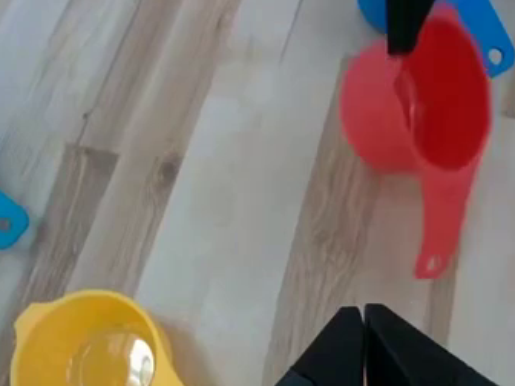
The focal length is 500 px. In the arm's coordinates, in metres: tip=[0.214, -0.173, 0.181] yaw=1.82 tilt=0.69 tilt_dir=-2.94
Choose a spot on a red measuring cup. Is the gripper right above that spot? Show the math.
Red measuring cup: pixel (419, 95)
Spot straight below the gripper: (324, 383)
Error right in the picture ≈ 0.051 m
Error up in the picture ≈ 0.149 m
Picture right, in the arm's axes = (cos(yaw), sin(yaw)) = (cos(1.82), sin(1.82)) = (-0.247, 0.969)
Picture up, in the arm's axes = (-sin(yaw), cos(yaw)) = (-0.969, -0.247)
Move = error right · picture right + error up · picture up = 0.051 · (-0.247, 0.969) + 0.149 · (-0.969, -0.247) = (-0.157, 0.013) m
New position = tip + move = (0.214, -0.173) + (-0.157, 0.013) = (0.057, -0.160) m
Length of the move = √((-0.157)² + 0.013²) = 0.158 m
Lined up (within 0.02 m)? 0.158 ≥ 0.02, so no
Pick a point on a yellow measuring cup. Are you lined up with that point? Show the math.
Yellow measuring cup: pixel (94, 379)
Spot straight below the gripper: (324, 383)
Error right in the picture ≈ -0.135 m
Error up in the picture ≈ 0.003 m
Picture right, in the arm's axes = (cos(yaw), sin(yaw)) = (cos(1.82), sin(1.82)) = (-0.247, 0.969)
Picture up, in the arm's axes = (-sin(yaw), cos(yaw)) = (-0.969, -0.247)
Move = error right · picture right + error up · picture up = -0.135 · (-0.247, 0.969) + 0.003 · (-0.969, -0.247) = (0.030, -0.132) m
New position = tip + move = (0.214, -0.173) + (0.030, -0.132) = (0.244, -0.305) m
Length of the move = √(0.030² + (-0.132)²) = 0.135 m
Lined up (within 0.02 m)? 0.135 ≥ 0.02, so no
